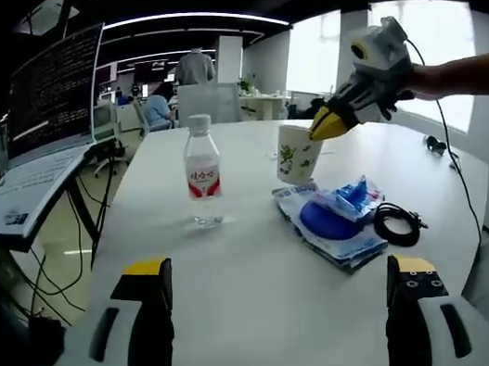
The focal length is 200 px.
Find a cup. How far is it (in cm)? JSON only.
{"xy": [297, 151], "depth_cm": 26.8}
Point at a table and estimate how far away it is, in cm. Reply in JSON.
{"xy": [263, 321], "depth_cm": 17.2}
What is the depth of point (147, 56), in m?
4.213
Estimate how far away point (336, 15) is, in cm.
255.4
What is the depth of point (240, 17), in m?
3.109
